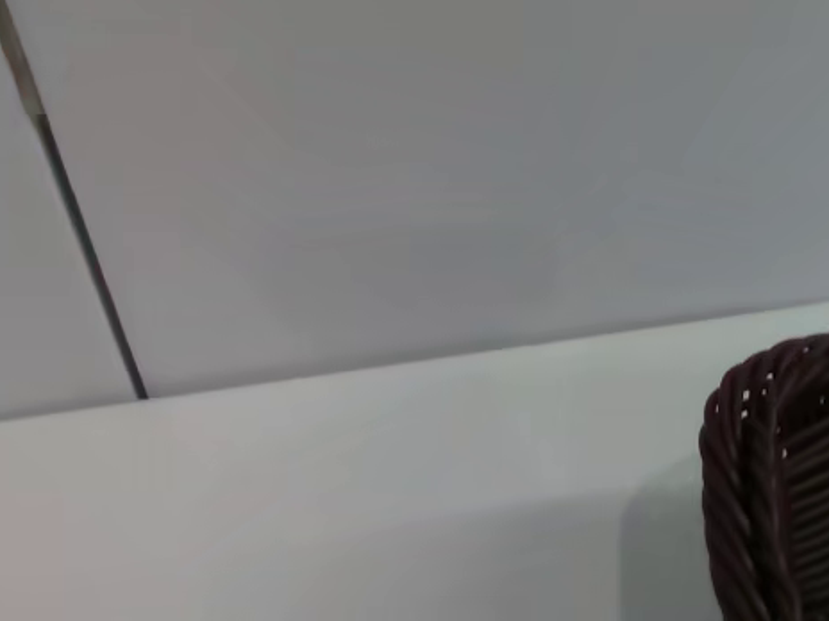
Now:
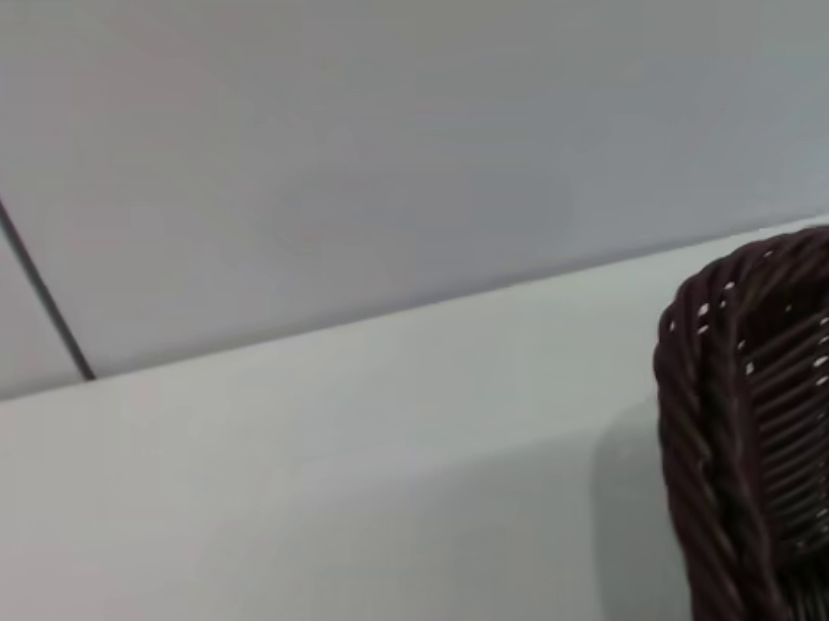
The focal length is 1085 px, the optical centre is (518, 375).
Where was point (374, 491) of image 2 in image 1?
[411, 530]
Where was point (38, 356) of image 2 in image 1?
[97, 371]
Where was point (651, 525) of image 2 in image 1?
[677, 586]
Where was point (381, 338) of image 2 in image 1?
[426, 383]
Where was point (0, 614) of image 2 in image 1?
[43, 618]
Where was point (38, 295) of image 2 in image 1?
[106, 314]
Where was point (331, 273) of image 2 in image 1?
[385, 318]
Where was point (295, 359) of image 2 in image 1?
[342, 396]
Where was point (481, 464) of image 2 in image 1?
[516, 513]
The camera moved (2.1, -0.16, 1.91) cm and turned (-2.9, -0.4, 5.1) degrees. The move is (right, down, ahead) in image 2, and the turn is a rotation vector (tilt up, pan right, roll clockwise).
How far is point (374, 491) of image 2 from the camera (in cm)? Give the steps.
Match in image 1: (411, 530)
Lens distortion: small
With the camera's turn undone = (411, 530) rotated by (2.9, 0.4, -5.1) degrees = (431, 483)
Parallax in x = 431 − 374 = 57 px
Pixels from centre = 431 − 518 = -87 px
Depth = (focal length × move right − pixels from centre × move ahead) ÷ parallax = (1085 × 2.1 − (-87) × 1.91) ÷ 57 = (2278.5 − (-166.17)) ÷ 57 = 2444.67 ÷ 57 = 42.9 cm
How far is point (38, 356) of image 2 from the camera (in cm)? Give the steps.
Match in image 1: (97, 371)
Lens distortion: small
With the camera's turn undone = (97, 371) rotated by (2.9, 0.4, -5.1) degrees = (104, 353)
Parallax in x = 104 − 38 = 66 px
Pixels from centre = 104 − 518 = -414 px
Depth = (focal length × move right − pixels from centre × move ahead) ÷ parallax = (1085 × 2.1 − (-414) × 1.91) ÷ 66 = (2278.5 − (-790.74)) ÷ 66 = 3069.24 ÷ 66 = 46.5 cm
